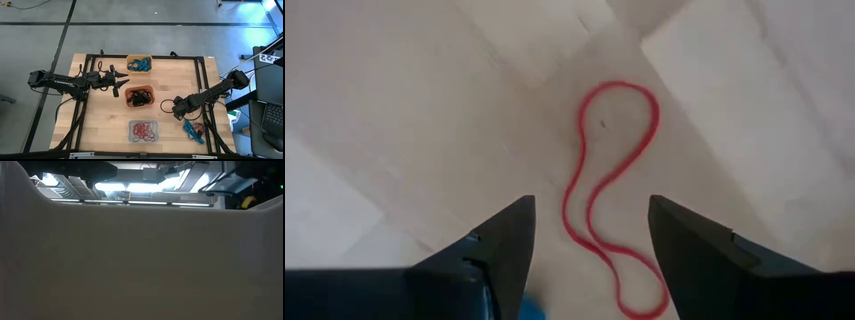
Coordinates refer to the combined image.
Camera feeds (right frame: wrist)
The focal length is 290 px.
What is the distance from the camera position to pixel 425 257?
156 mm

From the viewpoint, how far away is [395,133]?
135 millimetres

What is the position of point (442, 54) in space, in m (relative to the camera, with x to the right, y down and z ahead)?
(-0.055, -0.046, 0.125)

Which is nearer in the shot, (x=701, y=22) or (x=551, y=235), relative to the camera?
(x=701, y=22)

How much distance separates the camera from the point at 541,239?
83 mm

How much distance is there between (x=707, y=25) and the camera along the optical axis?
0.406 ft

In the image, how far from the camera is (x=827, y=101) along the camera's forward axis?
13.4cm

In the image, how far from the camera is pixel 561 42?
125 millimetres

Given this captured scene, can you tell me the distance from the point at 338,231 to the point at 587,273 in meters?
0.134

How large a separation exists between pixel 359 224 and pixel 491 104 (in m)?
0.096

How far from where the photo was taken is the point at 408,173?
5.57 inches

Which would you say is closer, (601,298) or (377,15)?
(377,15)

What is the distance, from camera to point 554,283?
0.162 metres

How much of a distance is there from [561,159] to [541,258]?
64 millimetres

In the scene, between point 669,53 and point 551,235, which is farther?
point 551,235

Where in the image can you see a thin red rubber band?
(603, 183)

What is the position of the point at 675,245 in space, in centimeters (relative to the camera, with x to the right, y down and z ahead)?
(3.0, 2.4, 8.2)
